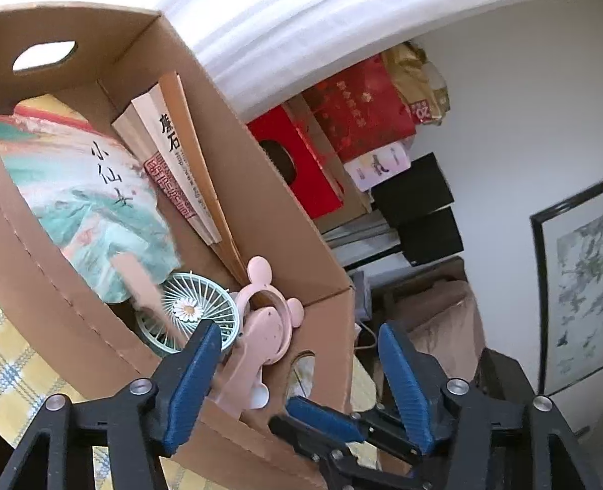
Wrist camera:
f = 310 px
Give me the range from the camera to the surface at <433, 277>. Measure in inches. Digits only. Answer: 50.1
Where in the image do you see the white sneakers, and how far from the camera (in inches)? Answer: White sneakers not visible
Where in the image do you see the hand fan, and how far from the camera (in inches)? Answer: <96, 193>, 7.9 inches
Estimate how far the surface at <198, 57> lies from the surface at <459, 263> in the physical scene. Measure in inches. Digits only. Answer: 51.4
